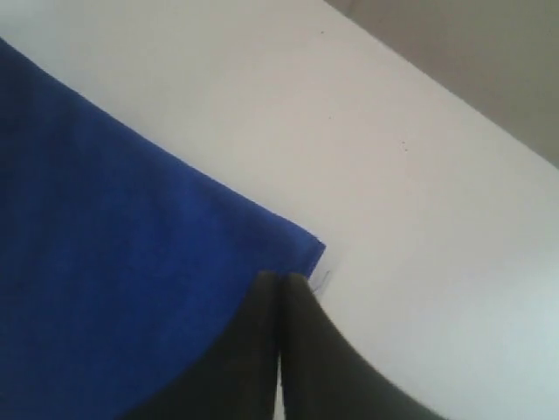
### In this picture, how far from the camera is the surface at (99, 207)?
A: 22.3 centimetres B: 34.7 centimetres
A: 22.3 centimetres

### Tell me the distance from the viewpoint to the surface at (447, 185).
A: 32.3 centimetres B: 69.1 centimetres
A: 32.3 centimetres

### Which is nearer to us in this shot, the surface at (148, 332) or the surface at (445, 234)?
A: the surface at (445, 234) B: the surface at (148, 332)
B: the surface at (148, 332)

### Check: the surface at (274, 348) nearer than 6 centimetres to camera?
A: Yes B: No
B: No

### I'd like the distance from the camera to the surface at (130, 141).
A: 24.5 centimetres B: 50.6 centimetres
A: 24.5 centimetres

